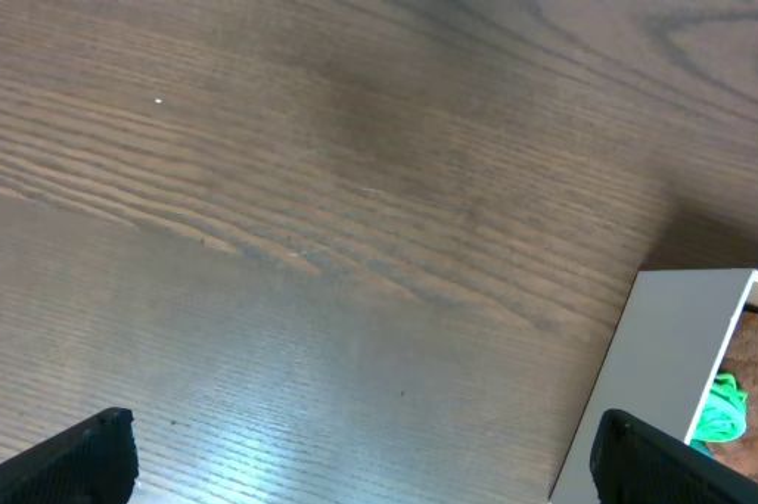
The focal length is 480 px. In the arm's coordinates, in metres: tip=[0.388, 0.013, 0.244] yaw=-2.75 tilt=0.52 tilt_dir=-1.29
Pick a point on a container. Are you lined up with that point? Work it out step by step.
Container: pixel (649, 370)
Spot straight below the gripper: (332, 332)
Error right in the image: about 0.204 m
Error up in the image: about -0.018 m
Image right, in the arm's axes = (cos(yaw), sin(yaw)) = (cos(-2.75), sin(-2.75)) = (-0.924, -0.382)
Image up, in the arm's axes = (-sin(yaw), cos(yaw)) = (0.382, -0.924)
Move = error right * image right + error up * image up = 0.204 * (-0.924, -0.382) + (-0.018) * (0.382, -0.924) = (-0.195, -0.061) m
Target = tip + move = (0.388, 0.013) + (-0.195, -0.061) = (0.193, -0.048) m
Distance to move = sqrt((-0.195)^2 + (-0.061)^2) = 0.204 m
Lined up (within 0.02 m)? 0.204 >= 0.02, so no
